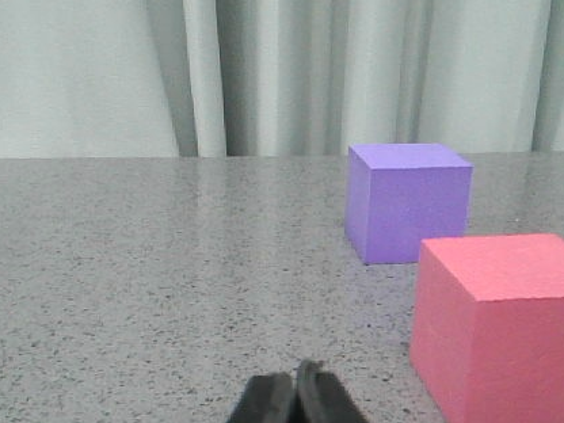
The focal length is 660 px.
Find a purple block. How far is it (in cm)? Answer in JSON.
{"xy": [406, 202], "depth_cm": 38.6}
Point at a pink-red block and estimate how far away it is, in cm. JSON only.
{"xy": [521, 334], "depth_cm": 23.2}
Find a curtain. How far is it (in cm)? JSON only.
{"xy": [263, 49], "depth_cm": 61.7}
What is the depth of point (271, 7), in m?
0.597
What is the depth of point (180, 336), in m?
0.316
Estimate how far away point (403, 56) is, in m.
0.646
